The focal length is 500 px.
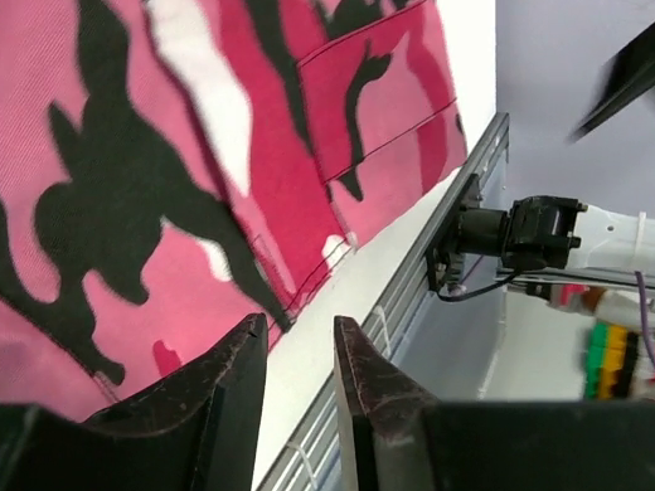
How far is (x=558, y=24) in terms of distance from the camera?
74.4cm

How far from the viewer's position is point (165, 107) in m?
0.192

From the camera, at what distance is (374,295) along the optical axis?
479 mm

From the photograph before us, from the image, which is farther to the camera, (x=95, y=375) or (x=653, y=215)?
(x=653, y=215)

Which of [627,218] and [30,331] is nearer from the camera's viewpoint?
[30,331]

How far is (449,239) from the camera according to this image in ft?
2.118

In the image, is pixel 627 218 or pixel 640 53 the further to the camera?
pixel 627 218

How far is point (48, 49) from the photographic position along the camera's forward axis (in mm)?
151

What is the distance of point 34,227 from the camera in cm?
15.4

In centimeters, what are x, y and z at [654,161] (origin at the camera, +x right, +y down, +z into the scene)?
(52.0, -13.3, 79.9)

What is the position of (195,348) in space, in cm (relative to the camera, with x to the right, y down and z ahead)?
(-5.8, 4.5, 21.4)

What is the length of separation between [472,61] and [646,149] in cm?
35.4

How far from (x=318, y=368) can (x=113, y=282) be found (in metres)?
0.247

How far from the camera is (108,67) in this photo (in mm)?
170

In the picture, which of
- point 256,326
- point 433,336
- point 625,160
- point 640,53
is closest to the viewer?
point 256,326

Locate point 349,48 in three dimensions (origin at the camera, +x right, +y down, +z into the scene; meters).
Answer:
(0.012, -0.109, 0.280)

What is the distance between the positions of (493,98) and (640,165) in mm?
272

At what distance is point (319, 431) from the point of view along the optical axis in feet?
1.368

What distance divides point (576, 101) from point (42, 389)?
85.1 cm

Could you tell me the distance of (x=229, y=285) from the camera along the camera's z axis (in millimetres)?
225

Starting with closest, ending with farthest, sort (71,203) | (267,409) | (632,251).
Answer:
(71,203)
(267,409)
(632,251)

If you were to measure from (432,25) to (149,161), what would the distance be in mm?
227

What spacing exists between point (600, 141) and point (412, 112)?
0.632m
